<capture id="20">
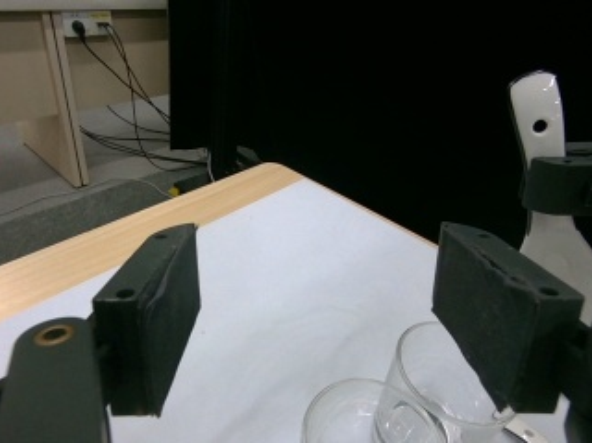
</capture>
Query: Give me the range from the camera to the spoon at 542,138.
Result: ~0.163 metres.
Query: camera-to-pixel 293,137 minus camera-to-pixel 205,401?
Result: ~1.184 metres.
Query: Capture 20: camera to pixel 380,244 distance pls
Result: ~0.483 metres.
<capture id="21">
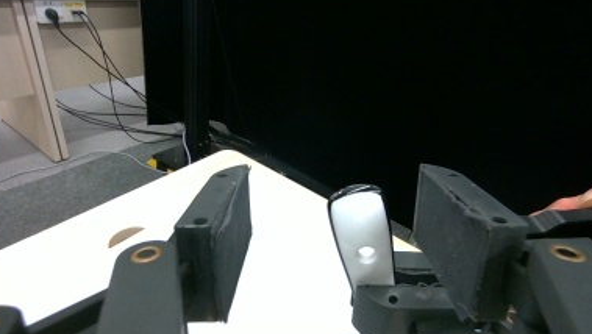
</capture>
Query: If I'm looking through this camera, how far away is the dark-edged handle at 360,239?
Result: ~0.105 metres.
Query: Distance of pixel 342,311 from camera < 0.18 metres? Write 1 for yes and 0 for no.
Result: 0
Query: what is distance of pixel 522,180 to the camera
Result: ~0.917 metres.
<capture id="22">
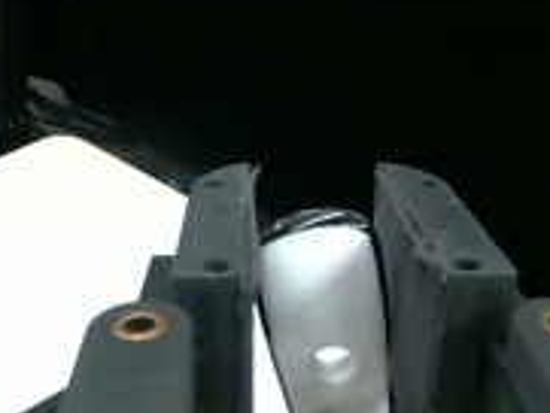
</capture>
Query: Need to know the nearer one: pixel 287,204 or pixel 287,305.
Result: Pixel 287,305.
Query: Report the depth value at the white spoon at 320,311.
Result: ~0.098 metres.
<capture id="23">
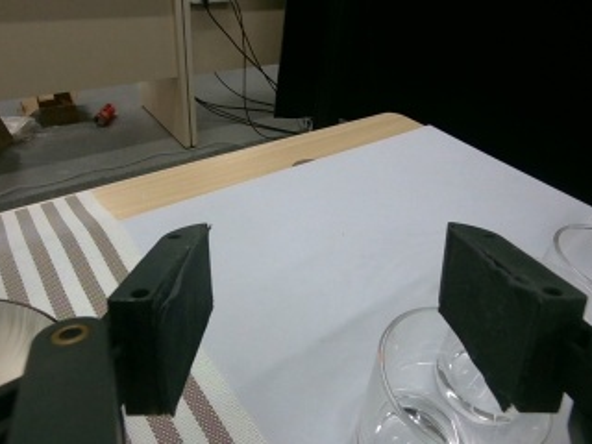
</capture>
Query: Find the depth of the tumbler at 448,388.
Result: ~0.248 metres.
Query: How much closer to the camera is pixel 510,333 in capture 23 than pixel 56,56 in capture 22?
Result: 1.422 metres.
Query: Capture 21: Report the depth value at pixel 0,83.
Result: ~1.289 metres.
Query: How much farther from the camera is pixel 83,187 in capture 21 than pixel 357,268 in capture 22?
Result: 1.347 metres.
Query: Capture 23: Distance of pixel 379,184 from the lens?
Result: ~0.451 metres.
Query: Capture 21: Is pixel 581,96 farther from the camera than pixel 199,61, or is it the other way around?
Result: Pixel 199,61.
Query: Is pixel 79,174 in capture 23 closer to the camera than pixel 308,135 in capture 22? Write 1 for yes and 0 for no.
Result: 0
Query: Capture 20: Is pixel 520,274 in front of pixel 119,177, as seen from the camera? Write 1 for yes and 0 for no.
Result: 1
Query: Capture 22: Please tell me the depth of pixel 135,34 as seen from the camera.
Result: ~1.337 metres.
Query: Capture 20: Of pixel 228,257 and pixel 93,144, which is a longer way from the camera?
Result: Pixel 93,144.
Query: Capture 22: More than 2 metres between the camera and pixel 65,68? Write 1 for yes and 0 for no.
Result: 0
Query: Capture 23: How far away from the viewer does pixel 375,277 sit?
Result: ~0.335 metres.
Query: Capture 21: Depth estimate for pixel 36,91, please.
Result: ~1.378 metres.
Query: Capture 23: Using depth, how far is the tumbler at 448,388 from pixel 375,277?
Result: ~0.109 metres.
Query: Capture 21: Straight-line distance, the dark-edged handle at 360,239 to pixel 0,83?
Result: ~1.663 metres.
